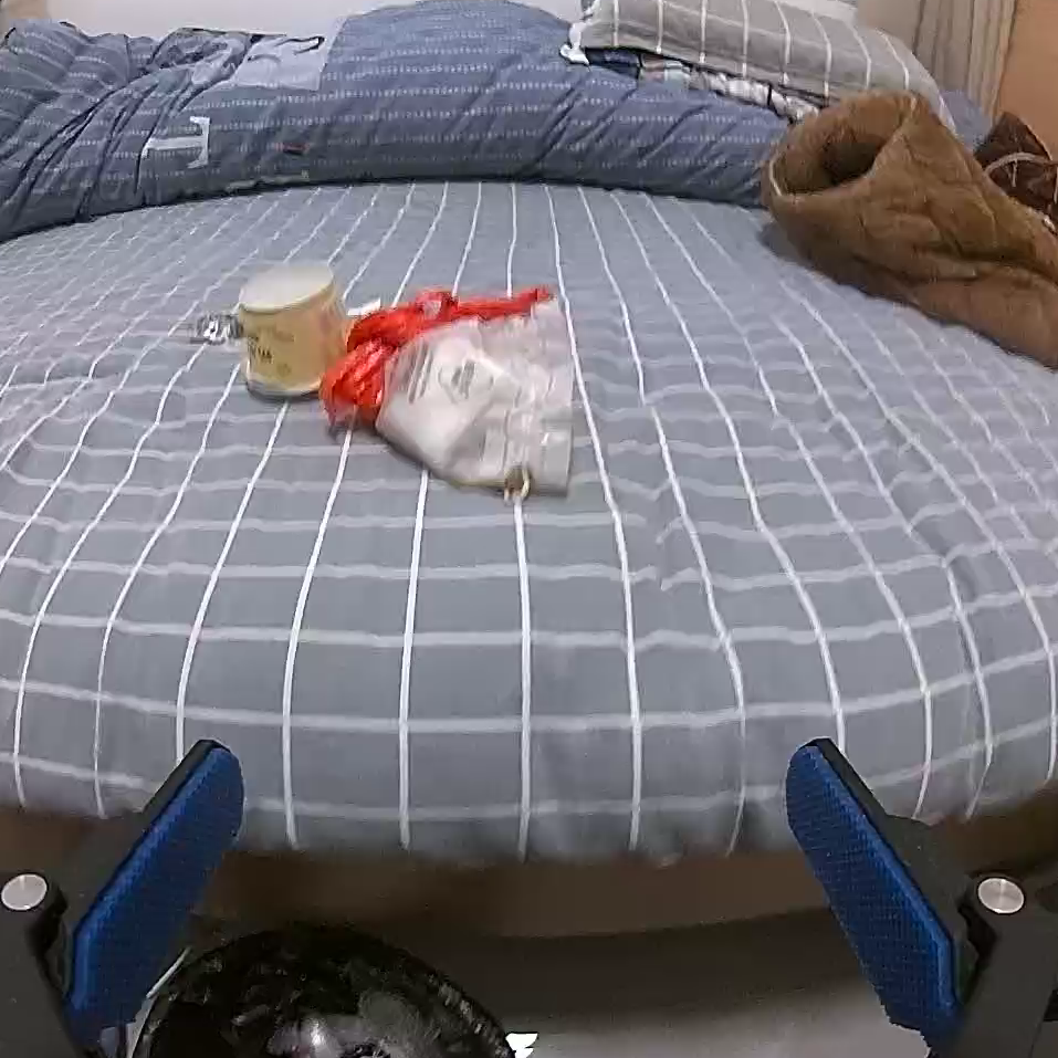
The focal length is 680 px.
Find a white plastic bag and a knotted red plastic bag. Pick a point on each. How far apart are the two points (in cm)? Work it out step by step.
White plastic bag: at (477, 398), depth ≈ 35.5 cm
Knotted red plastic bag: at (353, 388), depth ≈ 38.4 cm
Difference in the image plane ≈ 7.7 cm
Depth difference = 38.4 - 35.5 = 2.9 cm
Straight-line distance = √(difference in the image plane² + depth difference²) = √(7.7² + 2.9²) = 8.2 cm
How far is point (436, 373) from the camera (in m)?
0.359
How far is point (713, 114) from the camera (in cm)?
83.7
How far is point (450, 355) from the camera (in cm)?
35.9
